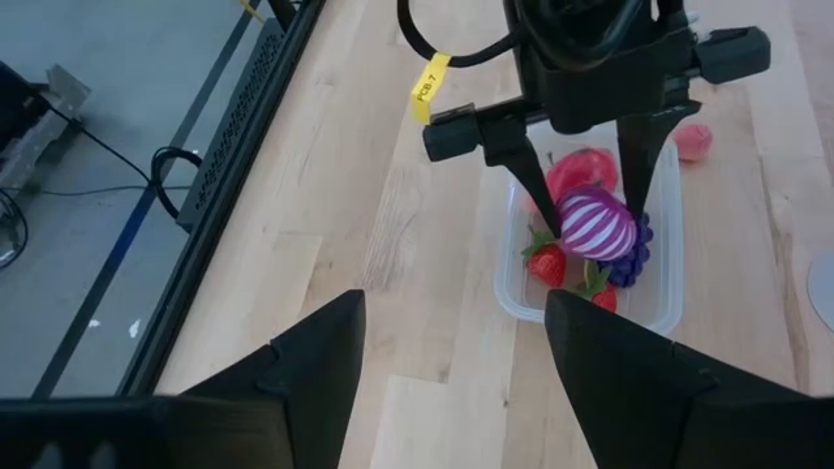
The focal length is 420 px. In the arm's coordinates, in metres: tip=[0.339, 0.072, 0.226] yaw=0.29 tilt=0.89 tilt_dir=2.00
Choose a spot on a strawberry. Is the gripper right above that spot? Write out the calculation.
Strawberry: at (545, 261)
Where the gripper would land: (492, 422)
Error right in the picture: about 0.052 m
Error up in the picture: about 0.111 m
Picture right, in the arm's axes = (cos(yaw), sin(yaw)) = (cos(0.29), sin(0.29)) = (0.958, 0.286)
Picture up, in the arm's axes = (-sin(yaw), cos(yaw)) = (-0.286, 0.958)
Move = error right * picture right + error up * picture up = 0.052 * (0.958, 0.286) + 0.111 * (-0.286, 0.958) = (0.018, 0.121) m
Goal = tip + move = (0.339, 0.072) + (0.018, 0.121) = (0.357, 0.193) m
Distance to move = sqrt(0.018^2 + 0.121^2) = 0.122 m
Lined up (within 0.02 m)? 0.122 >= 0.02, so no
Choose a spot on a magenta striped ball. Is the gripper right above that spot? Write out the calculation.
Magenta striped ball: at (597, 222)
Where the gripper would land: (492, 422)
Error right in the picture: about 0.077 m
Error up in the picture: about 0.101 m
Picture right, in the arm's axes = (cos(yaw), sin(yaw)) = (cos(0.29), sin(0.29)) = (0.958, 0.286)
Picture up, in the arm's axes = (-sin(yaw), cos(yaw)) = (-0.286, 0.958)
Move = error right * picture right + error up * picture up = 0.077 * (0.958, 0.286) + 0.101 * (-0.286, 0.958) = (0.045, 0.119) m
Goal = tip + move = (0.339, 0.072) + (0.045, 0.119) = (0.384, 0.191) m
Distance to move = sqrt(0.045^2 + 0.119^2) = 0.127 m
Lined up (within 0.02 m)? 0.127 >= 0.02, so no
